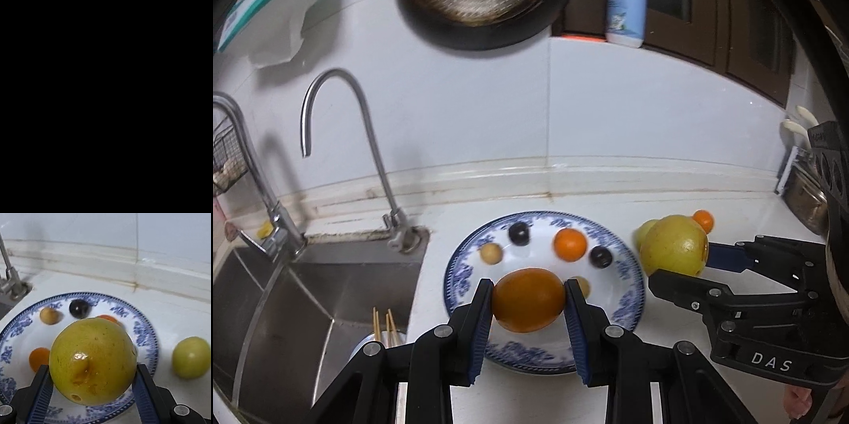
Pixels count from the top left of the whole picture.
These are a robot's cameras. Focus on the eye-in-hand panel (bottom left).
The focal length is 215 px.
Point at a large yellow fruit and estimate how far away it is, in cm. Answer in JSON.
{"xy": [93, 360], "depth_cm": 8.9}
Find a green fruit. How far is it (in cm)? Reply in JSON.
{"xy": [190, 357], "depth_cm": 20.7}
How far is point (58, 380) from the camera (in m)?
0.098
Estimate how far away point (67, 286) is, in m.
0.393
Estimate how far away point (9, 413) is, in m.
0.072
